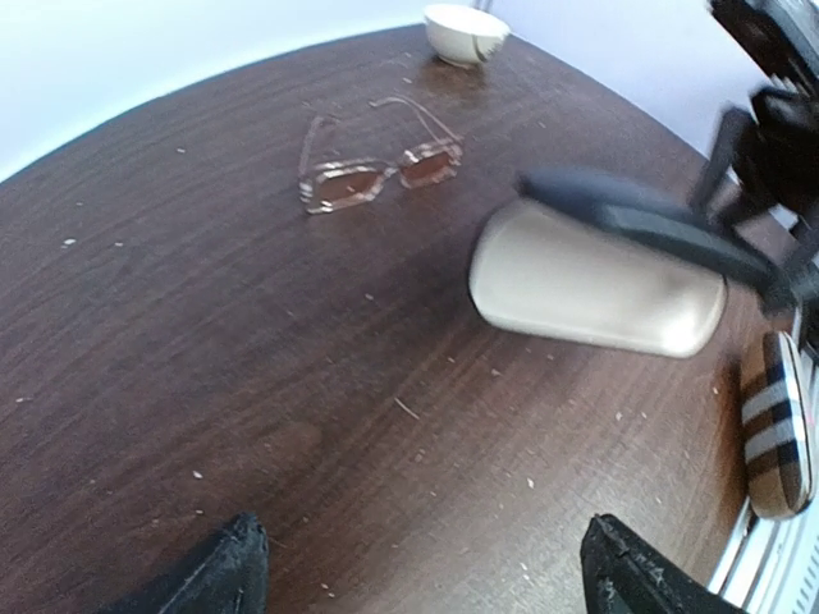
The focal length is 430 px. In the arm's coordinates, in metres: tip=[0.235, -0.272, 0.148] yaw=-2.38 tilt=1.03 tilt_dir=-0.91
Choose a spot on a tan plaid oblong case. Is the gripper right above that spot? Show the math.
Tan plaid oblong case: pixel (774, 393)
Going straight down, the gripper lands at: (384, 562)
Error right in the image ~ 0.286 m
Error up in the image ~ 0.087 m
Image right, in the arm's axes = (cos(yaw), sin(yaw)) = (cos(-2.38), sin(-2.38)) = (-0.724, -0.690)
Image up, in the arm's axes = (-sin(yaw), cos(yaw)) = (0.690, -0.724)
Move = error right * image right + error up * image up = 0.286 * (-0.724, -0.690) + 0.087 * (0.690, -0.724) = (-0.147, -0.260) m
Goal = tip + move = (0.235, -0.272) + (-0.147, -0.260) = (0.088, -0.532) m
Distance to move = sqrt((-0.147)**2 + (-0.260)**2) = 0.299 m
Lined up (within 0.02 m)? 0.299 >= 0.02, so no
